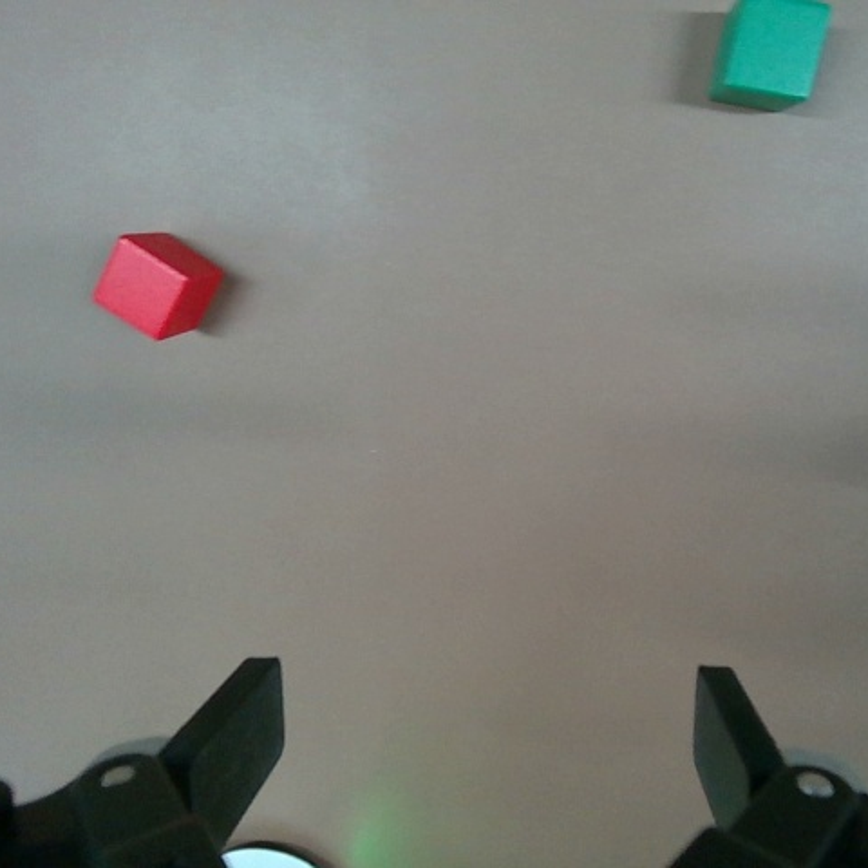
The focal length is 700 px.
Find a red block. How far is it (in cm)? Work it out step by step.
Position in the image: (156, 284)
Edges: (133, 324), (181, 243)
Apparent span = √((181 - 133)² + (324 - 243)²) = 94 px
Real span ≈ 6.3 cm
Depth = focal length × real span / apparent span = 700 × 6.3 / 94 = 46.9 cm
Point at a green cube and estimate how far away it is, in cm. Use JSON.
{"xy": [771, 37], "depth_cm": 38.7}
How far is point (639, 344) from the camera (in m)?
0.492
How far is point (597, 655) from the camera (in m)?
0.571
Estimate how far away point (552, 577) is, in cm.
55.1
